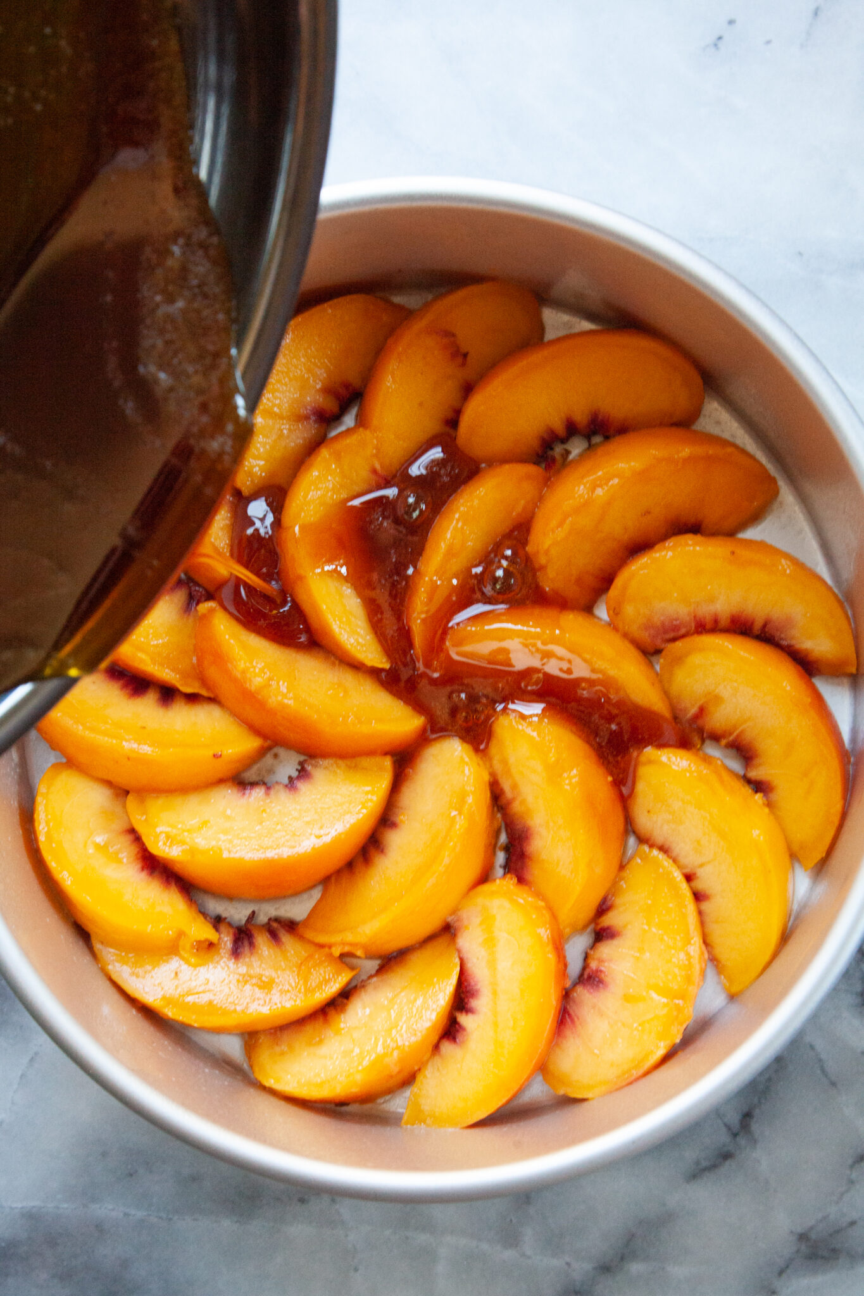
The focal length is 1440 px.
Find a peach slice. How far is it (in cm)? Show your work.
Location: (267, 826)
Edges: (148, 847), (383, 805)
Apparent size = sqrt((383 - 148)**2 + (847 - 805)**2) = 239 px
Physical size ~ 6.1 cm
Distance = focal length * physical size / apparent size = 1440 * 6.1 / 239 = 36.8 cm
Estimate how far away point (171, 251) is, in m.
0.281
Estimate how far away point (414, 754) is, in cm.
37.7
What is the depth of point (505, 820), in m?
0.375
